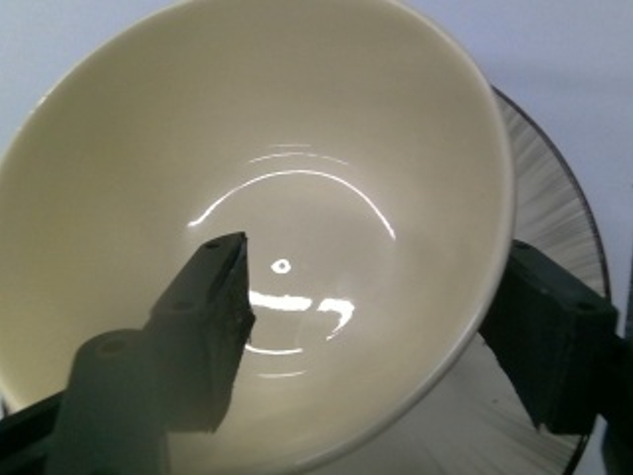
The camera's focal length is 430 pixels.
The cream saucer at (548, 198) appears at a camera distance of 13.1 centimetres.
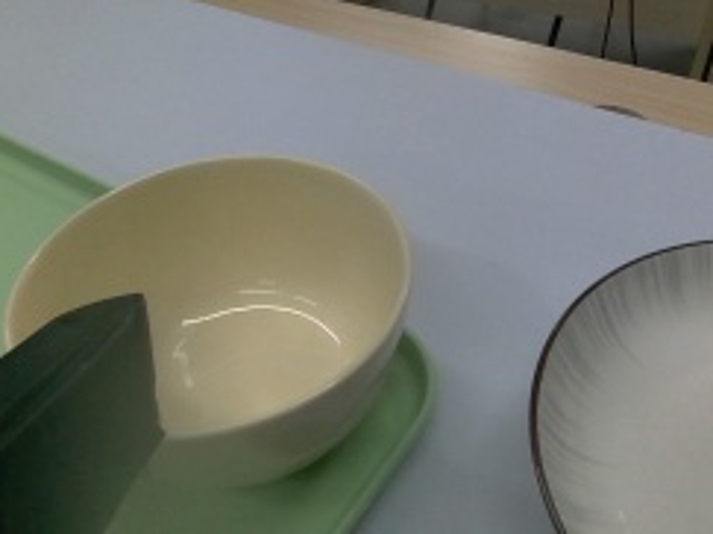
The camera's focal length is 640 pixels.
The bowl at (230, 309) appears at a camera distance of 26.3 centimetres.
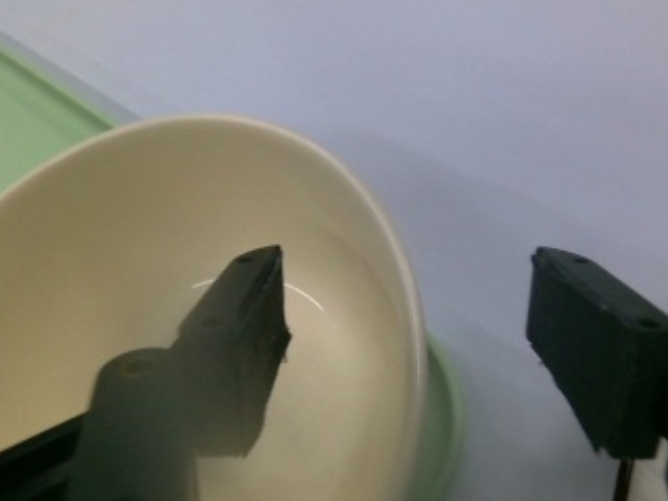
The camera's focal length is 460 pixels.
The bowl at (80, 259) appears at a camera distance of 13.7 centimetres.
